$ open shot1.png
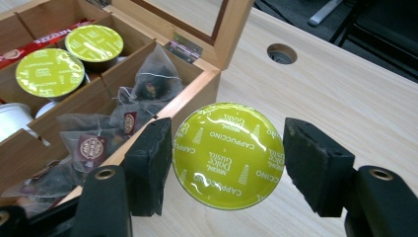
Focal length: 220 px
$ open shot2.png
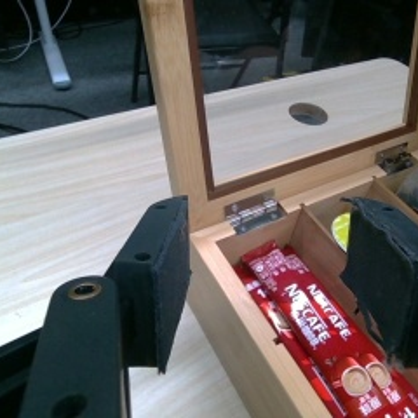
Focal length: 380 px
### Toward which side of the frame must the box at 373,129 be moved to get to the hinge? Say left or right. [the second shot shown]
left

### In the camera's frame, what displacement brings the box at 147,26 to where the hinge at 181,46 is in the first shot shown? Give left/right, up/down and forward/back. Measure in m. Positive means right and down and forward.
0.040, 0.028, -0.013

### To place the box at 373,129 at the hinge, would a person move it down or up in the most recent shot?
down

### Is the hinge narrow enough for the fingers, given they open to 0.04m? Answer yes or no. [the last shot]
yes

